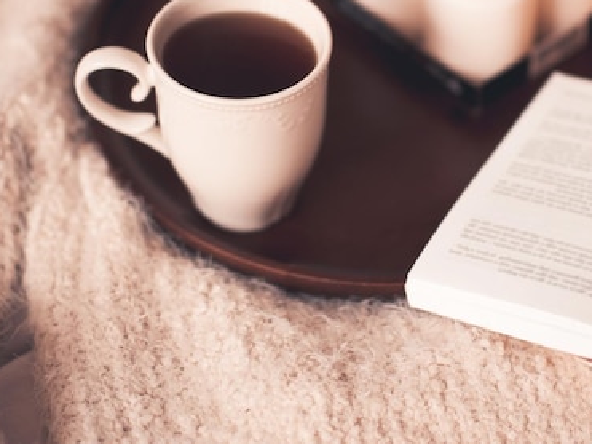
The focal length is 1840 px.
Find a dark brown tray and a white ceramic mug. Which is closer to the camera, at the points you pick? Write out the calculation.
Dark brown tray: pixel (367, 91), depth ≈ 105.9 cm
White ceramic mug: pixel (222, 123), depth ≈ 91.5 cm
Comparison: 91.5 < 105.9
Closer to the camera: white ceramic mug
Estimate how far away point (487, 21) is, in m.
1.024
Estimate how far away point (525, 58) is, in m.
1.056
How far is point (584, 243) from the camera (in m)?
0.934
